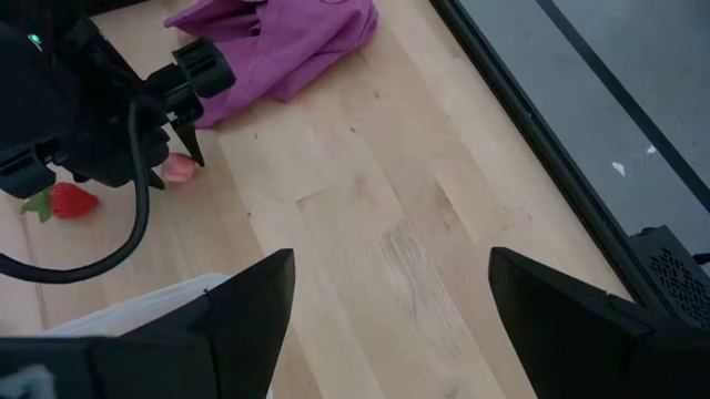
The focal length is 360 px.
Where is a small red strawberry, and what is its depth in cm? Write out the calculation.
Location: (62, 201)
Opposite edges: (23, 206), (95, 196)
Span in pixels = sqrt((95 - 23)^2 + (206 - 196)^2) = 73 px
Physical span ≈ 6.9 cm
Distance from the camera = focal length * physical span / span in pixels = 360 * 6.9 / 73 = 34.0 cm
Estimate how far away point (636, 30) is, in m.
1.63
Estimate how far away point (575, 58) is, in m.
1.55
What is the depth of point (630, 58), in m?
1.57
